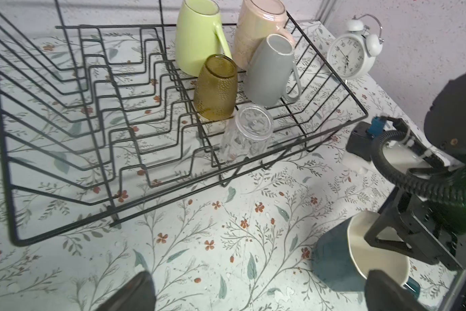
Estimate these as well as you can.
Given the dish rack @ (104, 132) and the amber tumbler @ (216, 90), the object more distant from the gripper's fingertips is the dish rack.
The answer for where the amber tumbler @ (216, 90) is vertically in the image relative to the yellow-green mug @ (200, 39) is down.
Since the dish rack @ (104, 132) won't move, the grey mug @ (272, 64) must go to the left in the image to meet it.
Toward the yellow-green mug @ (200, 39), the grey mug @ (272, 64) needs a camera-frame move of 4.7 in left, 1.4 in up and 0.4 in back.
